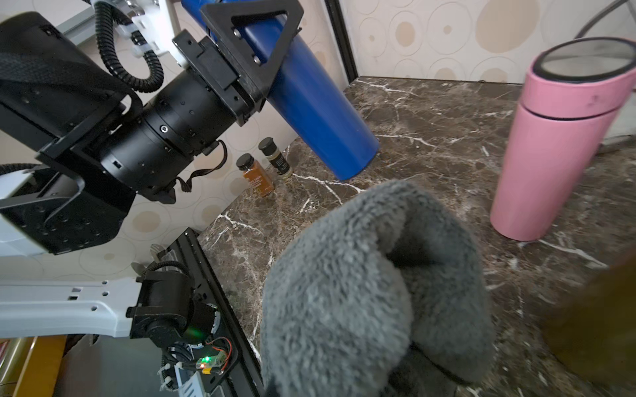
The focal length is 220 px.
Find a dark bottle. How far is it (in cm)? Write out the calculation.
Position in the image: (268, 148)
Edges: (263, 139), (287, 178)
Apparent size = √((287 − 263)² + (178 − 139)²) = 46 px
Physical size ≈ 11.2 cm
Depth = focal length × physical size / apparent size = 220 × 11.2 / 46 = 53.6 cm
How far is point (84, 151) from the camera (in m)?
0.175
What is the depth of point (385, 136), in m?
0.540
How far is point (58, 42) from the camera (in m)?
0.162
